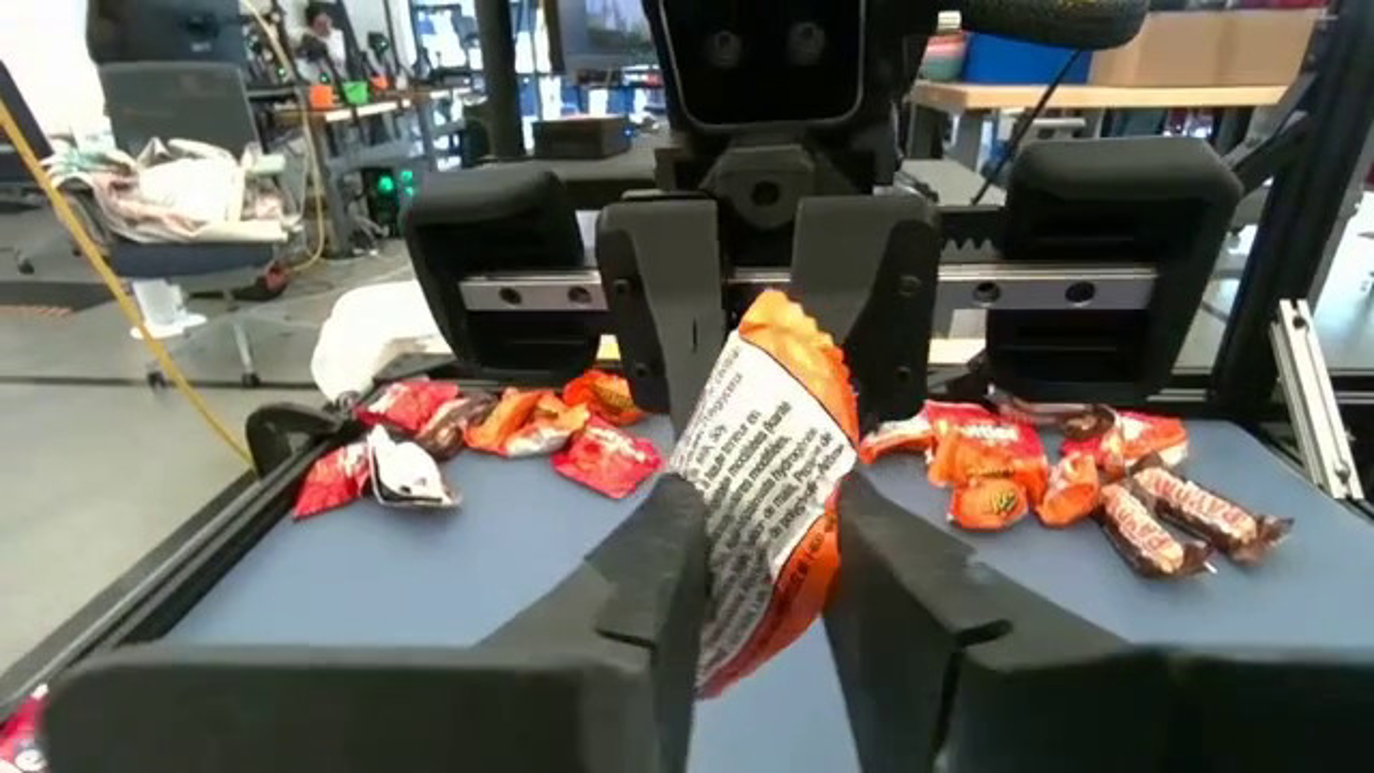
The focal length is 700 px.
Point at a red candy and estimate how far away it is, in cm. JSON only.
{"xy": [608, 460], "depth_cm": 50.8}
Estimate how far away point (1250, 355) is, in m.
0.542
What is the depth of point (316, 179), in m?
3.796
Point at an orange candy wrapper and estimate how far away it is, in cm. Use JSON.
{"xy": [765, 454], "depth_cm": 9.6}
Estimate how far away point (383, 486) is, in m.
0.474
